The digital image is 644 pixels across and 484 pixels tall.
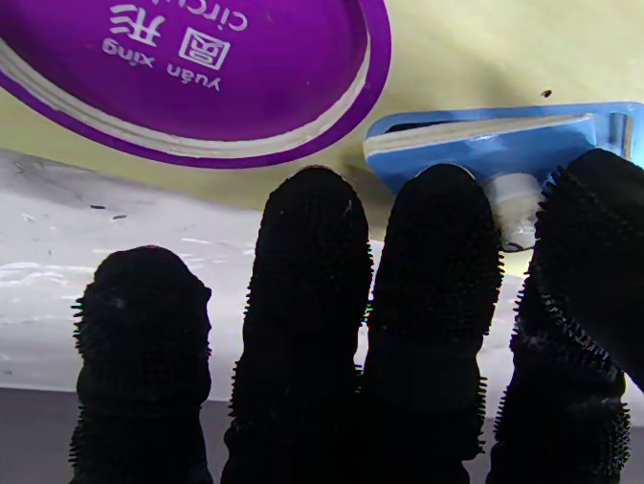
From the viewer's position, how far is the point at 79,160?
0.088 m

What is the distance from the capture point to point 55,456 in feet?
1.083

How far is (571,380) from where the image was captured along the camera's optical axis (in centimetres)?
9.3

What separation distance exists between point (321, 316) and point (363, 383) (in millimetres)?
17

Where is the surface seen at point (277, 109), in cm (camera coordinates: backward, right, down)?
(-7.6, -0.6, -1.8)

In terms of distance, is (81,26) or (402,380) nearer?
(81,26)

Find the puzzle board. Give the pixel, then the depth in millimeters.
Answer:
(536, 21), 58 millimeters

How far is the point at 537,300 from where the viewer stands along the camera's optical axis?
9.4cm

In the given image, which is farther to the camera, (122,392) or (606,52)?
(122,392)

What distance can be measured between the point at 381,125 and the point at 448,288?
3.0 centimetres

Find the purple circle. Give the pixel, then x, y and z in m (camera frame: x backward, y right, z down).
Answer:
(154, 32), at (-0.065, -0.019, -0.024)

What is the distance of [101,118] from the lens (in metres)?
0.079

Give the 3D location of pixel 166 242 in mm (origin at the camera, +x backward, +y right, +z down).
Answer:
(-130, -37, 1)

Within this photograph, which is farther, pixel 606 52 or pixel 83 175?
pixel 83 175

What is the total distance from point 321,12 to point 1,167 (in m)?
0.072

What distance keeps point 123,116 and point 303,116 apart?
0.083 feet

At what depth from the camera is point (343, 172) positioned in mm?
92

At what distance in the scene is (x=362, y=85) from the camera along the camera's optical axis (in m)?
0.070

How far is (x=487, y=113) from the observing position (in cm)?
7.3
